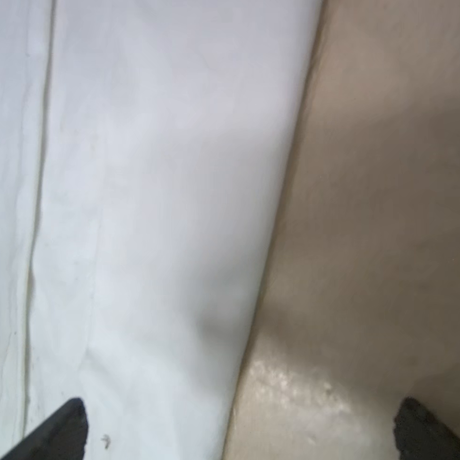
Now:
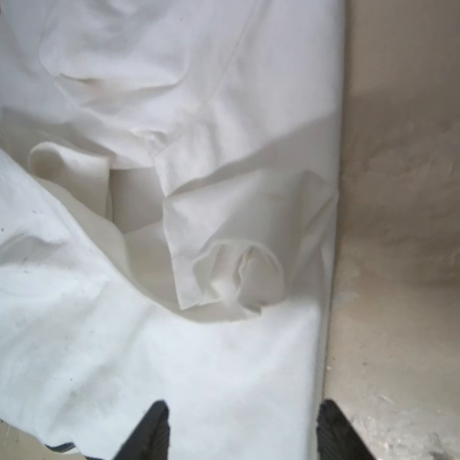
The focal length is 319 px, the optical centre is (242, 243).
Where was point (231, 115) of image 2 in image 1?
out of view
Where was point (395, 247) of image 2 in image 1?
out of view
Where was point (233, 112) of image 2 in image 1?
out of view
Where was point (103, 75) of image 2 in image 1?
out of view
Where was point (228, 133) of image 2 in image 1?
out of view
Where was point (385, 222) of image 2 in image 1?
out of view
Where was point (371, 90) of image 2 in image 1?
out of view
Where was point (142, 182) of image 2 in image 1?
out of view
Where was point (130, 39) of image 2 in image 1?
out of view
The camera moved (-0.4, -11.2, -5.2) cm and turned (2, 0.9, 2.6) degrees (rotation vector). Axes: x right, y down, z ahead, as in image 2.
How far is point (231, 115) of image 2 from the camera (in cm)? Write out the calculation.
In image 1: out of view, so can't triangulate
Depth ≈ 14.9 cm
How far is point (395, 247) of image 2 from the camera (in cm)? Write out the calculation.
In image 1: out of view, so can't triangulate
Depth ≈ 13.1 cm
